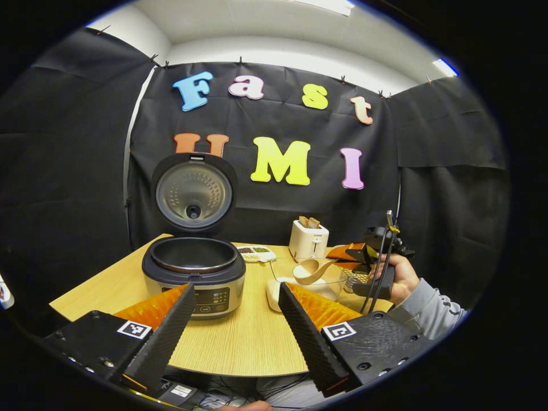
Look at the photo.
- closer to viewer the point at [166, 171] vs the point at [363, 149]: The point at [166, 171].
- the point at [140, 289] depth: 30.3 cm.
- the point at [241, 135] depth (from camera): 90.5 cm.
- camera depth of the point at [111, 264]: 65.3 cm.
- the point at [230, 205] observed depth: 45.3 cm.
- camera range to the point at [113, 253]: 67.2 cm.
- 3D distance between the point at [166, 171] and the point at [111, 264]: 84.3 cm.
